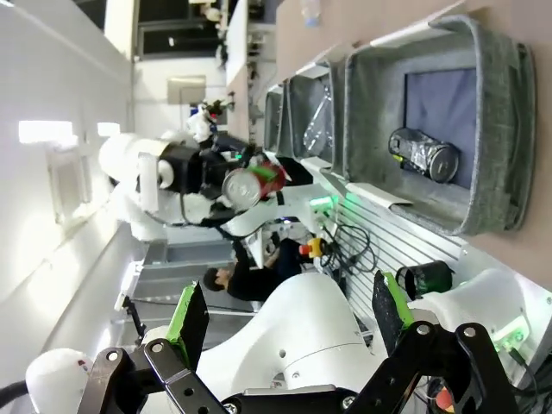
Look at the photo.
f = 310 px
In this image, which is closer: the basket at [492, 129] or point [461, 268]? the basket at [492, 129]
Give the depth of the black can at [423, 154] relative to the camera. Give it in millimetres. 387 millimetres
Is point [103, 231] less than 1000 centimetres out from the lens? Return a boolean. true
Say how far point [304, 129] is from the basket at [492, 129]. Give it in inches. 23.2 inches
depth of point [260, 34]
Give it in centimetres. 184.9 centimetres
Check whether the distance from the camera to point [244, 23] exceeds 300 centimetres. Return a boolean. false
